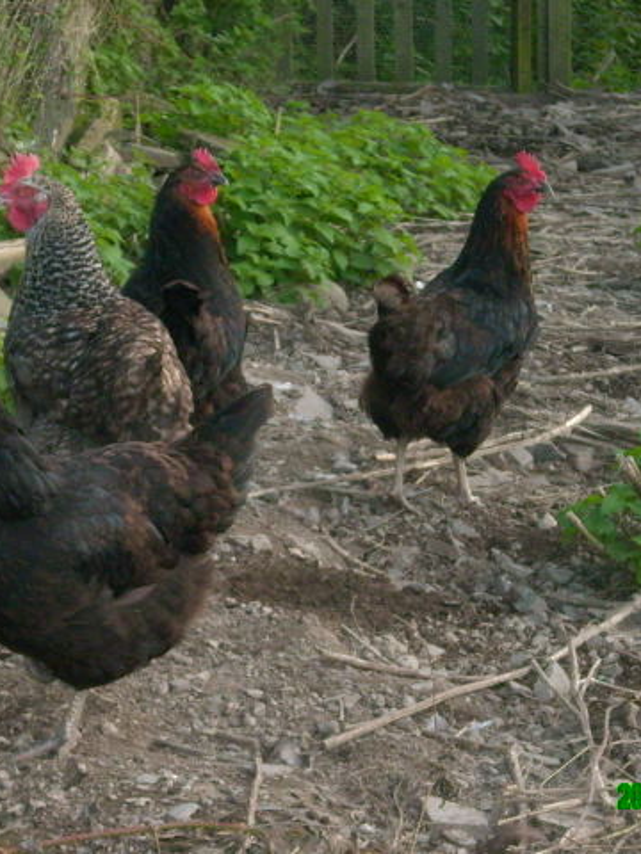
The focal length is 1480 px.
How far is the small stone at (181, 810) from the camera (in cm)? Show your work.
Edge pixels: (167, 810), (198, 810)
Physical size ≈ 8.1 cm
Size in the image = 198 − 167 = 31 px
Distance = focal length × physical size / size in the image = 1480 × 8.1 / 31 = 386.7 cm
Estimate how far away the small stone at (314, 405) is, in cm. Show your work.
Edge pixels: (290, 411), (332, 411)
Physical size ≈ 18.8 cm
Size in the image = 332 − 290 = 42 px
Distance = focal length × physical size / size in the image = 1480 × 18.8 / 42 = 662.5 cm
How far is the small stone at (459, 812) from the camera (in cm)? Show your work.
Edge pixels: (422, 805), (488, 825)
Physical size ≈ 17.9 cm
Size in the image = √((488 − 422)² + (825 − 805)²) = 69 px
Distance = focal length × physical size / size in the image = 1480 × 17.9 / 69 = 383.9 cm
